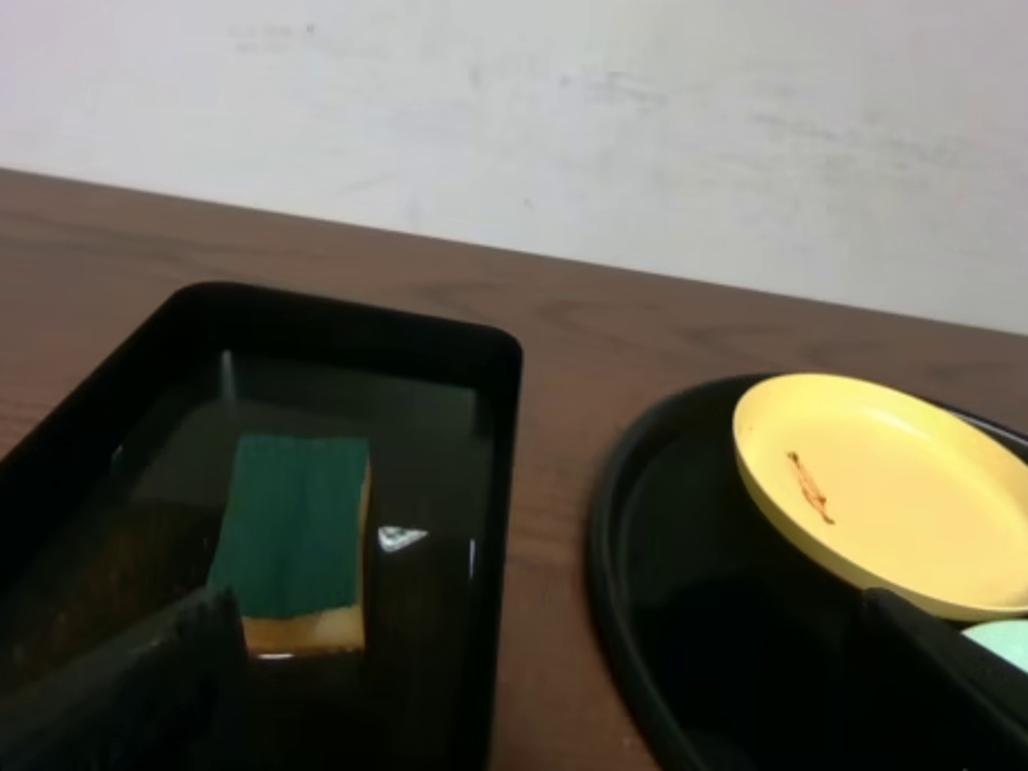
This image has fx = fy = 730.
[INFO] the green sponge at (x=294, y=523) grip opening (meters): 0.050
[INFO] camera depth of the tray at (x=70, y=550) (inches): 11.0
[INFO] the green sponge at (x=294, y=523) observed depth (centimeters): 27.8
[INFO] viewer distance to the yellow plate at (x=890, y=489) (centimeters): 40.8
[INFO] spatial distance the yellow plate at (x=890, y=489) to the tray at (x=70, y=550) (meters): 0.400
